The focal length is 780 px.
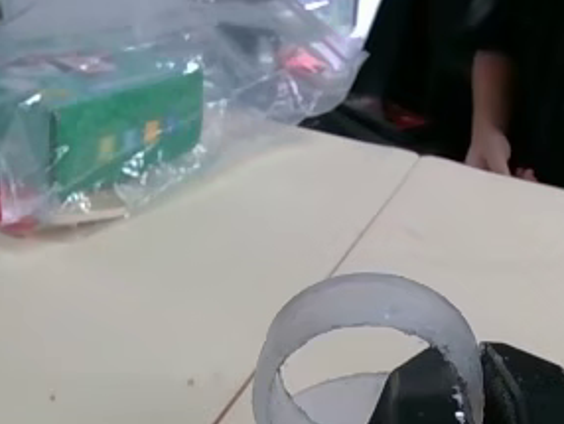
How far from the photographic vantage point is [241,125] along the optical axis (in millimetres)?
661

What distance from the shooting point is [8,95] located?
50.5 centimetres

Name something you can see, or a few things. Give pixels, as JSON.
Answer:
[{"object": "plunger", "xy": [352, 330]}]

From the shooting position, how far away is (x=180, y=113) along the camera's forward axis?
606mm

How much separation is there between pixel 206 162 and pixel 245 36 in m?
0.108

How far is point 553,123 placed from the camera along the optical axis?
939 mm

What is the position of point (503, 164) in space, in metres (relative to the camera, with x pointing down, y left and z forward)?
(-0.056, -0.263, 0.909)

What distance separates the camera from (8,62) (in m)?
0.553

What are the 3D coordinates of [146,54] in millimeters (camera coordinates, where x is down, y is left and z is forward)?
(-112, 94, 597)

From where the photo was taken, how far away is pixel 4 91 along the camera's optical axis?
51.0 cm

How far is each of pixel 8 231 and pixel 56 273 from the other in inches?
2.02

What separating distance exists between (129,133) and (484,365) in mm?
490

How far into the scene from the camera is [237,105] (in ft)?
2.136

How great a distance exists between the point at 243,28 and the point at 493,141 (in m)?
0.412

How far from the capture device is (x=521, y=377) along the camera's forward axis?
81 mm
